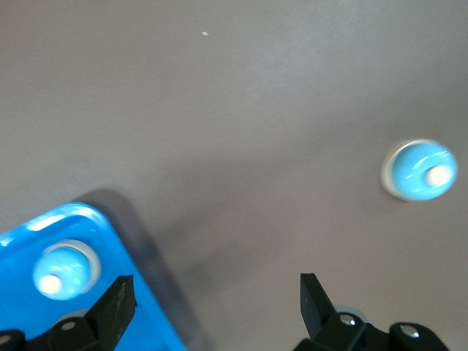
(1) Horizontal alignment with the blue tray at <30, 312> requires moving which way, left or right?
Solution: Left
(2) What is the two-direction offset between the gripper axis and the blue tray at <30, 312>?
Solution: Left 23.8 centimetres, down 12.6 centimetres
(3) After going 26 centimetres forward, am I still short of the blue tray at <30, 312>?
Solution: No
